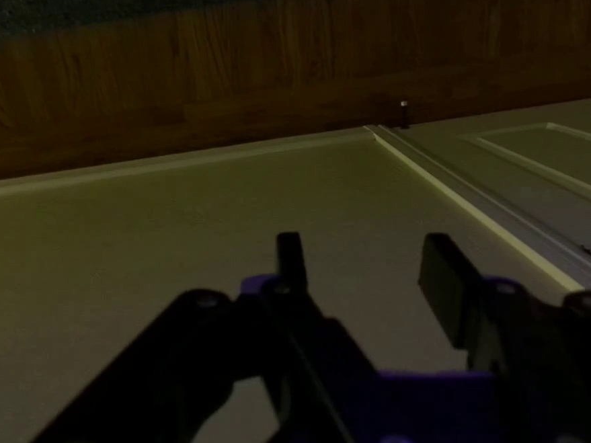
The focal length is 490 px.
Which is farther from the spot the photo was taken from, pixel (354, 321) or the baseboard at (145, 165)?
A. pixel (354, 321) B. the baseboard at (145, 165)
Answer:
B
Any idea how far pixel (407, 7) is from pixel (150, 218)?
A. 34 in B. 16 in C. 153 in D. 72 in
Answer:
A
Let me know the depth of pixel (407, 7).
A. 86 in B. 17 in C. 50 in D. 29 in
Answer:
C
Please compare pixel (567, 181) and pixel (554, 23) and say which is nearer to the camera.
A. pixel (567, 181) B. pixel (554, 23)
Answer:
A
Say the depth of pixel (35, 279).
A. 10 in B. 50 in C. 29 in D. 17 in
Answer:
C
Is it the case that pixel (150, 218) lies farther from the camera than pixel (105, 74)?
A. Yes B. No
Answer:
B
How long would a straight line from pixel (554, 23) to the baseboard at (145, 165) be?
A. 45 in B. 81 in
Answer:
A
